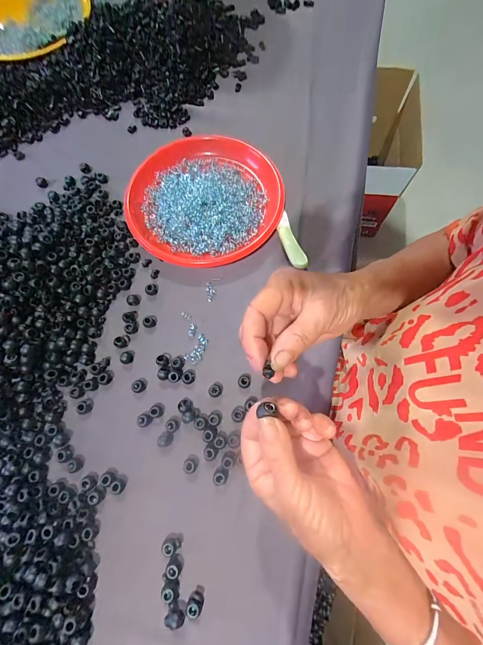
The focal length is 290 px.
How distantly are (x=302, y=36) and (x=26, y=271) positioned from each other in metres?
0.773

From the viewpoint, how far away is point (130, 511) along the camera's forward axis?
31.8 centimetres

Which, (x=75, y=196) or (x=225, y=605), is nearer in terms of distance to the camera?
(x=225, y=605)

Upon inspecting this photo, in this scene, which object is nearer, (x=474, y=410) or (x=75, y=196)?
(x=474, y=410)

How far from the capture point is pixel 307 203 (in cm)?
42.3

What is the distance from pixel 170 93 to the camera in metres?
0.489

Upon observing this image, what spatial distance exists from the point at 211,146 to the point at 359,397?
1.401 feet

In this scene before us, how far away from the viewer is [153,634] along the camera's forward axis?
0.934 ft

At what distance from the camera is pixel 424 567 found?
0.188 m

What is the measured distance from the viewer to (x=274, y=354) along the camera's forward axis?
0.206 meters

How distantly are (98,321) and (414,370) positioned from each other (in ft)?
1.201

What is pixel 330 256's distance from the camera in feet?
1.312

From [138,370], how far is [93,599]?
0.774 ft

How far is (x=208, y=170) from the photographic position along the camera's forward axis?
1.499 feet

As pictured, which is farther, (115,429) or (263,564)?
(115,429)

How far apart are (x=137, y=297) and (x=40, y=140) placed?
0.363 meters

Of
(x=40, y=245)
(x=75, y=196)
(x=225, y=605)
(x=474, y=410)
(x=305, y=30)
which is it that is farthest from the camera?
(x=305, y=30)

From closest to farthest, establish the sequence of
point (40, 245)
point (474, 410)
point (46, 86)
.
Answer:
1. point (474, 410)
2. point (40, 245)
3. point (46, 86)

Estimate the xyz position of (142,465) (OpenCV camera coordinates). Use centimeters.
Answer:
(-11.5, 16.6, 33.2)

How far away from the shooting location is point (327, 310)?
0.693 feet

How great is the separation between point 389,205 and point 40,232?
33.96 inches

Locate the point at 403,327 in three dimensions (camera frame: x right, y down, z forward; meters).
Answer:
(0.140, 0.005, 0.246)

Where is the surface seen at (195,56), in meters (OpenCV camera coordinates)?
(-0.082, -0.471, 0.508)
